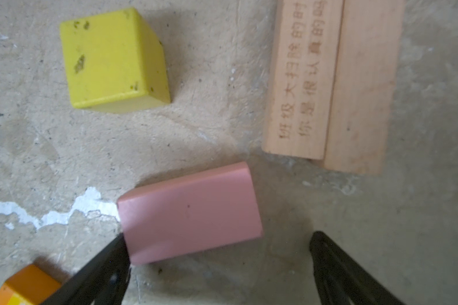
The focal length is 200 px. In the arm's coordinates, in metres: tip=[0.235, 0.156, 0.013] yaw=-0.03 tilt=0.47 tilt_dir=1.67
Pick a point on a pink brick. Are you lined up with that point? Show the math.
Pink brick: pixel (192, 213)
Going straight down, the gripper lands at: (217, 245)
Offset right in the image ≈ -0.011 m
Offset up in the image ≈ 0.018 m
Image right, in the arm's axes = (cos(yaw), sin(yaw)) = (cos(-0.03), sin(-0.03)) = (1.000, -0.030)
Image up, in the arm's axes = (-sin(yaw), cos(yaw)) = (0.030, 1.000)
Move = offset right × image right + offset up × image up = -0.011 × (1.000, -0.030) + 0.018 × (0.030, 1.000) = (-0.010, 0.018) m
Goal = tip + move = (0.235, 0.156) + (-0.010, 0.018) = (0.225, 0.174) m
Length of the move = √((-0.010)² + 0.018²) = 0.021 m
Lined up (within 0.02 m)? 0.021 ≥ 0.02, so no
